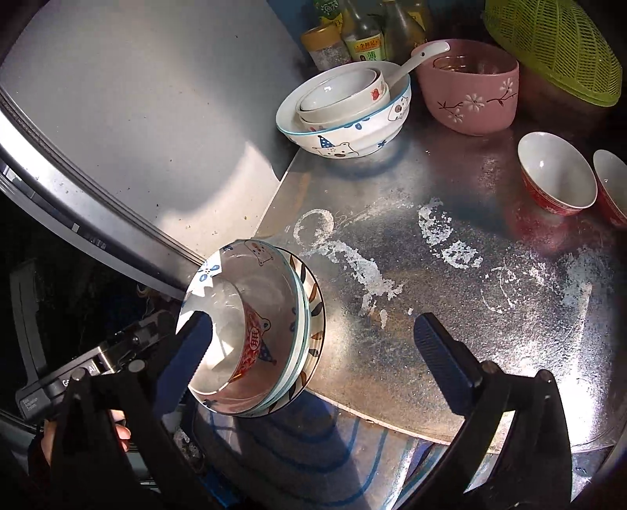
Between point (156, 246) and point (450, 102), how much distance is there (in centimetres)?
42.5

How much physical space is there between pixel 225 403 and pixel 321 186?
29.7 centimetres

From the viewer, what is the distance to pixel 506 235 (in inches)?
7.31

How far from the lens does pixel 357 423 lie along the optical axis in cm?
18.1

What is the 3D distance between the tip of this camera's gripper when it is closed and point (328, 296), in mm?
126

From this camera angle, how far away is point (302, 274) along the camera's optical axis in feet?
0.79

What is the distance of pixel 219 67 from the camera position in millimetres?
285

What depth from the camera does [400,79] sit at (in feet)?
0.79

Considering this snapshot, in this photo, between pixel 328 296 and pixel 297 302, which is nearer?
pixel 297 302

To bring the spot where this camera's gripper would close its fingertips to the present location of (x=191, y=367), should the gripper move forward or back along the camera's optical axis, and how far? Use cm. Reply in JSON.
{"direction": "back", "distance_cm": 4.9}

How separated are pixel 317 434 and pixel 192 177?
36.0 cm

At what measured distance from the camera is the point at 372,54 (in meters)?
0.28

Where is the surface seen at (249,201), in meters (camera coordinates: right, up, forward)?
(-0.106, 0.083, 0.404)

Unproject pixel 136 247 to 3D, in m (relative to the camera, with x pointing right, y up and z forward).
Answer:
(-0.230, 0.002, 0.259)

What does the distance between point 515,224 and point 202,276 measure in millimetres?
370

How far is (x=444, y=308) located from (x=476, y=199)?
0.425 feet

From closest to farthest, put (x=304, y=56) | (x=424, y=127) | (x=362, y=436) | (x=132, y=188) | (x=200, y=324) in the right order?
(x=200, y=324), (x=362, y=436), (x=132, y=188), (x=424, y=127), (x=304, y=56)

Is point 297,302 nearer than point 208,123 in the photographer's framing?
Yes

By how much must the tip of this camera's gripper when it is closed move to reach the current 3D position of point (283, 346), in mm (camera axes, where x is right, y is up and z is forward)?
(-26, -54, 78)

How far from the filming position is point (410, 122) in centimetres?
31.4

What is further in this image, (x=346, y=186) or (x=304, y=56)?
(x=304, y=56)

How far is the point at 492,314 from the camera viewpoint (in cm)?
16.5

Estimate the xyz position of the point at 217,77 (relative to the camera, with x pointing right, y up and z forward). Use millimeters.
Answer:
(-147, 270, 289)

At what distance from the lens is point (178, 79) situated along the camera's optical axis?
0.794 feet

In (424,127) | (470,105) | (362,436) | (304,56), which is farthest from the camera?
(304,56)

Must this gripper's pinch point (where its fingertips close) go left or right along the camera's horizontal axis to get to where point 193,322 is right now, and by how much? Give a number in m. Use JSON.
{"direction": "left", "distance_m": 0.052}

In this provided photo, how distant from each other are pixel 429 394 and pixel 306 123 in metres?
0.33
